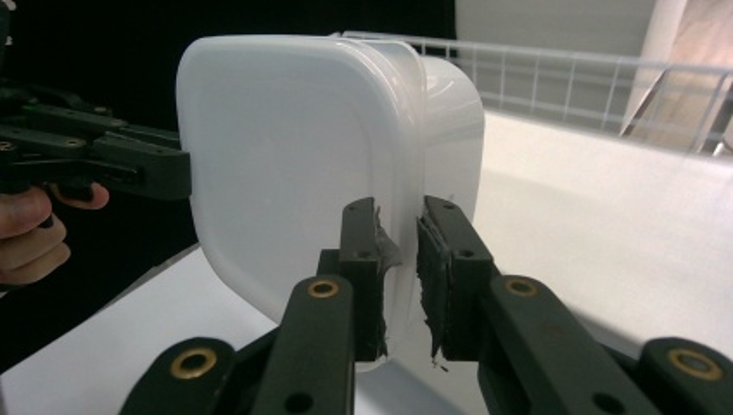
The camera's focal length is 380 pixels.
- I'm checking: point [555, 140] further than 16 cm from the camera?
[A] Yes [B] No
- A
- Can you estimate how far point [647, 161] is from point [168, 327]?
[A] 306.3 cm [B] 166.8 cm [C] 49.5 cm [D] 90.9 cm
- C
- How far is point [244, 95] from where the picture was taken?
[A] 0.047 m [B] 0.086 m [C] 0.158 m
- C
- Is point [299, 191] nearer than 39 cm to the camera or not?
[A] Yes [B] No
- A
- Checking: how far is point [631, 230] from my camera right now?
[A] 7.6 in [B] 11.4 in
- A
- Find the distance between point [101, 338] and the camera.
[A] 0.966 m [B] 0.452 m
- B
